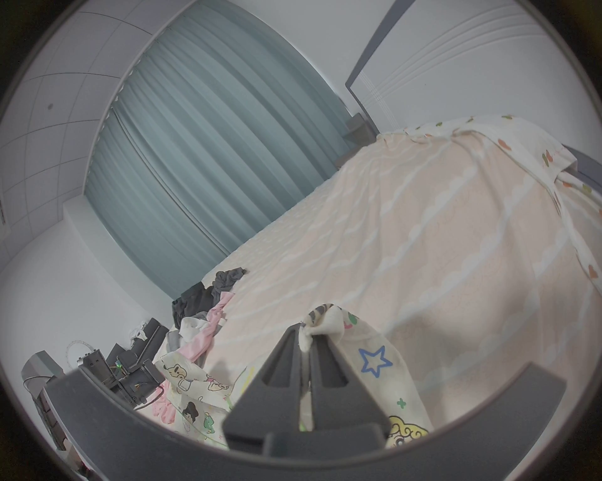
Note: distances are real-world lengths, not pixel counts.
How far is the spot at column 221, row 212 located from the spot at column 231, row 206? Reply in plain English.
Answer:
Estimated: 0.13 m.
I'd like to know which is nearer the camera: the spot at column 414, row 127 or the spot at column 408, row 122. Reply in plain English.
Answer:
The nearer one is the spot at column 414, row 127.
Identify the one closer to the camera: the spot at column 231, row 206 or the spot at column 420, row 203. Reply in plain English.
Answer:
Closer: the spot at column 420, row 203
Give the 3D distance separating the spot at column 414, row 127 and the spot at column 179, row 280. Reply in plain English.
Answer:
About 2.78 m.
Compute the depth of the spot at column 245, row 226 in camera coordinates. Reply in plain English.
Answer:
Somewhere near 1.54 m.
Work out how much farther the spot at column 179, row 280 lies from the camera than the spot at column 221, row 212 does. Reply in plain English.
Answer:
That's about 0.48 m.
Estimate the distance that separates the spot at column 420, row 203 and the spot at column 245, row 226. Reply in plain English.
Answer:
The distance is about 1.52 m.
